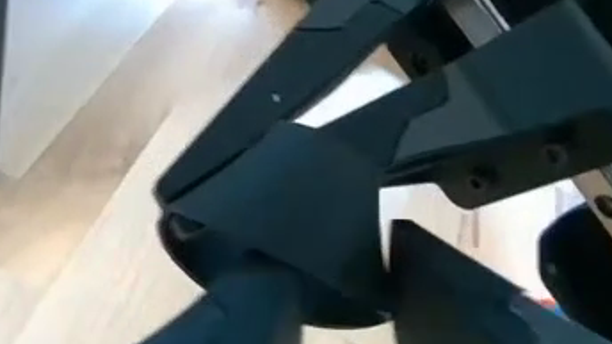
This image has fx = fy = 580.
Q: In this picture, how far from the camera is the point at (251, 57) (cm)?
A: 45.7 cm, roughly.
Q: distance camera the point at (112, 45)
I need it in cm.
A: Roughly 40.2 cm.
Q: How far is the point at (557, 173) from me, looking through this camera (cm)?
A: 11.7 cm or so.
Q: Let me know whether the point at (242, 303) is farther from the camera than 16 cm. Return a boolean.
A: False
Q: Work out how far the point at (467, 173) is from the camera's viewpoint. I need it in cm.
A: Depth: 13.5 cm.
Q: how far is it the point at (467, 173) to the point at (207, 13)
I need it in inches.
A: The distance is about 14.7 in.
